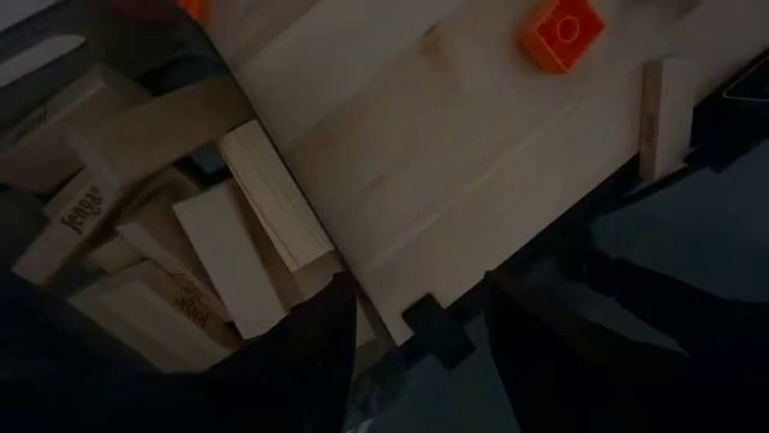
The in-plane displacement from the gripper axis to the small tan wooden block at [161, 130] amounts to 10 cm left and 4 cm up.
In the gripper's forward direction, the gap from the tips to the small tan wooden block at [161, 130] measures 6 cm.
